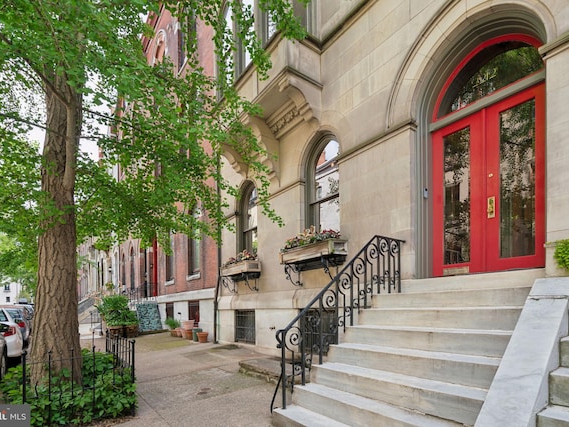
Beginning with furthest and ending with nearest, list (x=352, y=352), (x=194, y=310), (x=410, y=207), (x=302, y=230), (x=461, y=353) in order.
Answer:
(x=194, y=310) > (x=302, y=230) > (x=410, y=207) > (x=352, y=352) > (x=461, y=353)

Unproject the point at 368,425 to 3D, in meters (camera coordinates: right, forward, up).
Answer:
(0.80, 3.46, -2.03)

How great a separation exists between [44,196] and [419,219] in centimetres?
572

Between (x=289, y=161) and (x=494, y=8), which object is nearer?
(x=494, y=8)

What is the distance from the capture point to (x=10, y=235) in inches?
219

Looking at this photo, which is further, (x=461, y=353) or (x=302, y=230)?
(x=302, y=230)

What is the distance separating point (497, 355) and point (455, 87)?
429cm

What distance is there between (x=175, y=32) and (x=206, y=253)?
10700 mm

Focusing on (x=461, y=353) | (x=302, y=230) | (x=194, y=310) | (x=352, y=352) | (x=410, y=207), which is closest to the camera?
(x=461, y=353)

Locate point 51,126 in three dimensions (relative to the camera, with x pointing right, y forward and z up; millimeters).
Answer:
(-3773, 5791, 1409)

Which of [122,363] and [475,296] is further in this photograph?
[122,363]

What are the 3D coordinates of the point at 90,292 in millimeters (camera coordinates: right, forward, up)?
(-21039, 38825, -8563)

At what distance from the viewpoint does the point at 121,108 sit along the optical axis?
5079mm

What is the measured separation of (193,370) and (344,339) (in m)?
4.24

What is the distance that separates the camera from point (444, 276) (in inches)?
217

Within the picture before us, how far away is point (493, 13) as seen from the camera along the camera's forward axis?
5139 millimetres

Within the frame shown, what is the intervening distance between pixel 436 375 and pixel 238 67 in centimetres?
931

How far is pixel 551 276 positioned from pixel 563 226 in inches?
25.1

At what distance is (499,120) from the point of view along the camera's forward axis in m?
5.19

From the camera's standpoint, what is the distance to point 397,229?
19.8 ft

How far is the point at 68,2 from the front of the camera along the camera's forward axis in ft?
11.7

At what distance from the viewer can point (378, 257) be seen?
553 centimetres

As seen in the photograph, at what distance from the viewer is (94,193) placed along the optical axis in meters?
5.81
